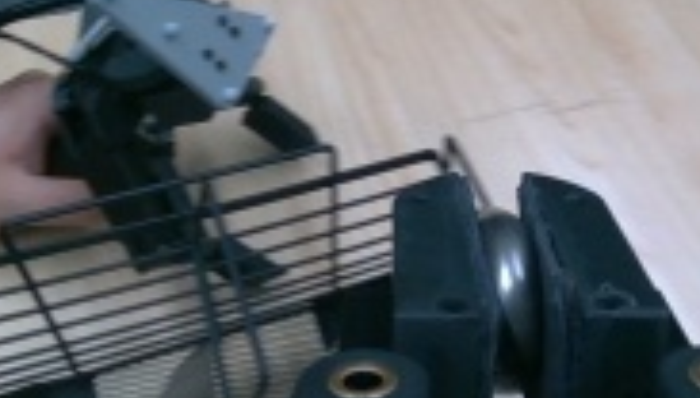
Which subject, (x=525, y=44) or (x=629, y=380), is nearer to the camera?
(x=629, y=380)

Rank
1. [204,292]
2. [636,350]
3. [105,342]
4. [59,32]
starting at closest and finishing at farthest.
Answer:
[636,350] < [204,292] < [105,342] < [59,32]

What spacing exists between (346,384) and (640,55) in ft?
1.66

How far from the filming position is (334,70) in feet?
1.69

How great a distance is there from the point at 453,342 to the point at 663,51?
0.51 metres

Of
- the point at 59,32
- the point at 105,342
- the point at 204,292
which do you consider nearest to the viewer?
the point at 204,292

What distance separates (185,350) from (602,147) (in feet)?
0.85

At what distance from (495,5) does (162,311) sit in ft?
0.98

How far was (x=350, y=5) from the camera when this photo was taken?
0.55 metres

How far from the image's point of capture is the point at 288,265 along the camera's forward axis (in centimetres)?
42.8

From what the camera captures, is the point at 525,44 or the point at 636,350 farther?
the point at 525,44

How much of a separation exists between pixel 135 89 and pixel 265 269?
0.10 m

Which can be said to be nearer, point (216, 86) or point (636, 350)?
point (636, 350)

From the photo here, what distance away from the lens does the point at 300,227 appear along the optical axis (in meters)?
0.45

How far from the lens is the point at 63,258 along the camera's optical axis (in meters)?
0.43

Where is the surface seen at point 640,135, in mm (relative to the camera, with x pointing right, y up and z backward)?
(175, 38, -487)

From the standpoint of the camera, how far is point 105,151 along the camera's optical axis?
1.204 feet

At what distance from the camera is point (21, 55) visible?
1.710 feet

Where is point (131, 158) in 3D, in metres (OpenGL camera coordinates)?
(-0.094, 0.018, -0.373)

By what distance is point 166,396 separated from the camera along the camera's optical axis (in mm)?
387

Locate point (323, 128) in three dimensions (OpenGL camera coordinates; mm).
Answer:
(-14, 41, -486)

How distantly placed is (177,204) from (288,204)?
0.09 m

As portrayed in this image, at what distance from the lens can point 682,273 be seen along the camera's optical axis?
0.43 metres
